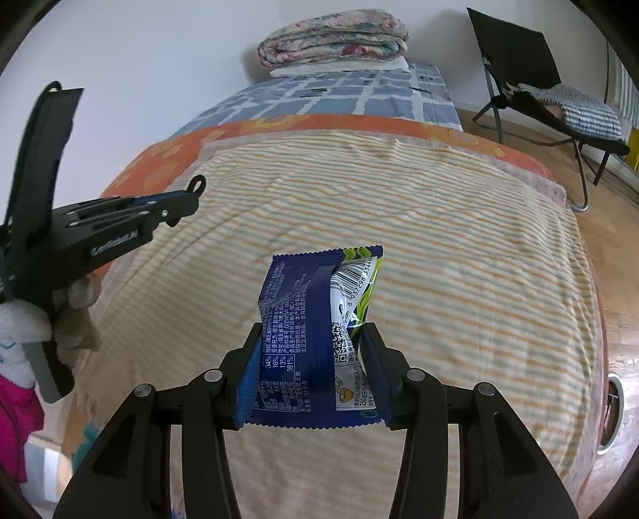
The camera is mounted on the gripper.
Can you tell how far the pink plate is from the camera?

no pink plate in view

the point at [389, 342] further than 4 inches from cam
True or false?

true

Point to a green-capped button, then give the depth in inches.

not in the image

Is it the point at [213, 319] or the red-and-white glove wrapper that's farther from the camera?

not visible

